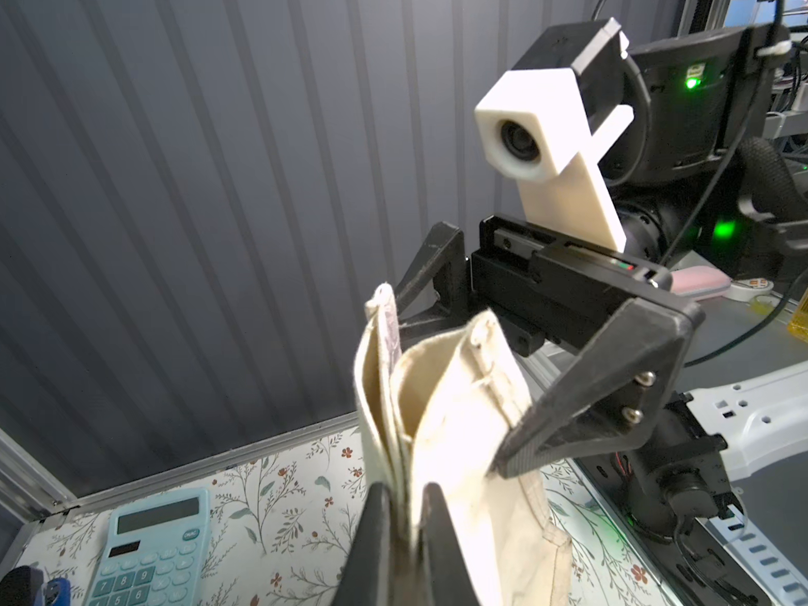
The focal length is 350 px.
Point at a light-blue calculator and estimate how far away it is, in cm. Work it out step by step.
Location: (146, 576)
Endpoints: (103, 552), (205, 552)
Span in pixels = 205 - 103 = 102 px
Physical span ≈ 12.4 cm
Depth = focal length * physical span / span in pixels = 350 * 12.4 / 102 = 42.5 cm
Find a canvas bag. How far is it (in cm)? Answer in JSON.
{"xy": [442, 398], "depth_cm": 10.0}
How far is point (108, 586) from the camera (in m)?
0.384
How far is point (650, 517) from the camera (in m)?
0.368
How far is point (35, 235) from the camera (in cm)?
36.5
